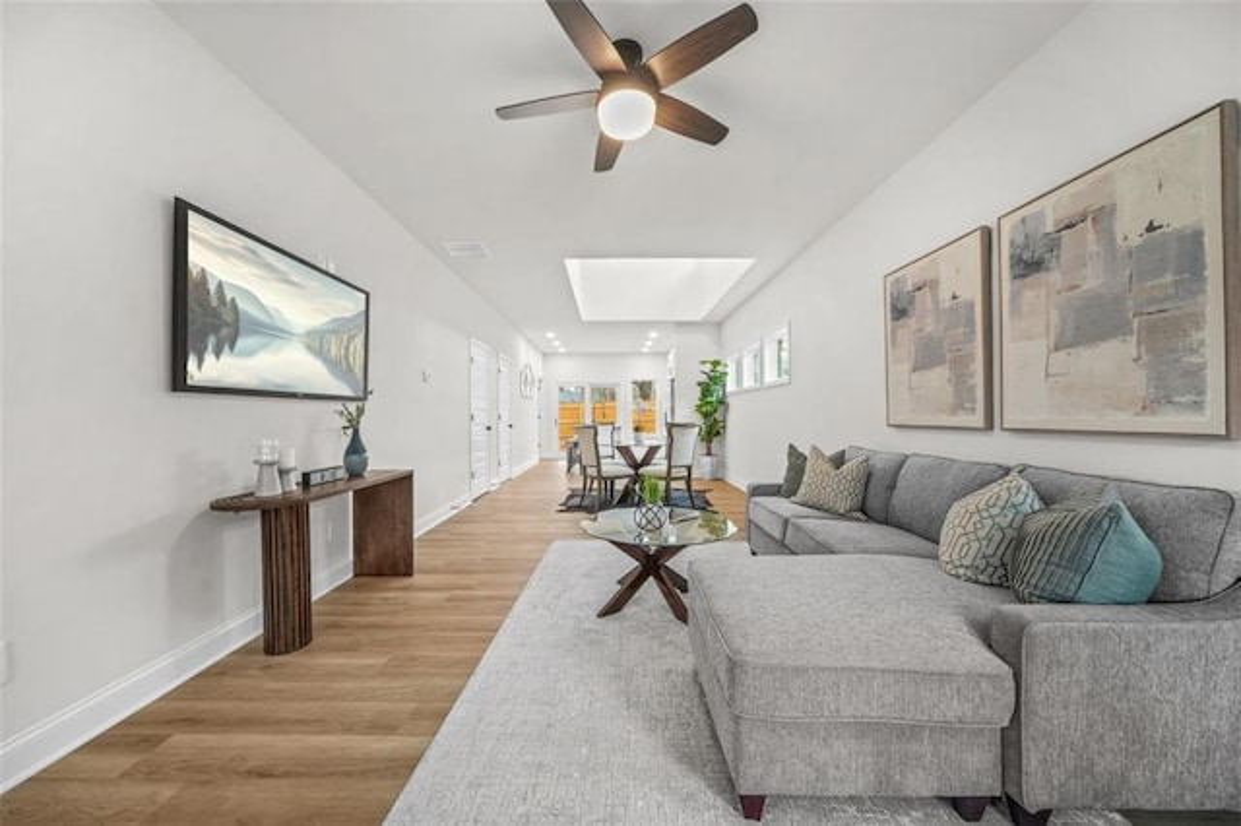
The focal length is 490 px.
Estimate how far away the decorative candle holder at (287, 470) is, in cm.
242.0
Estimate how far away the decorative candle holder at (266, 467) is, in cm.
231.2
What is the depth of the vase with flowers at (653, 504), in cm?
273.6
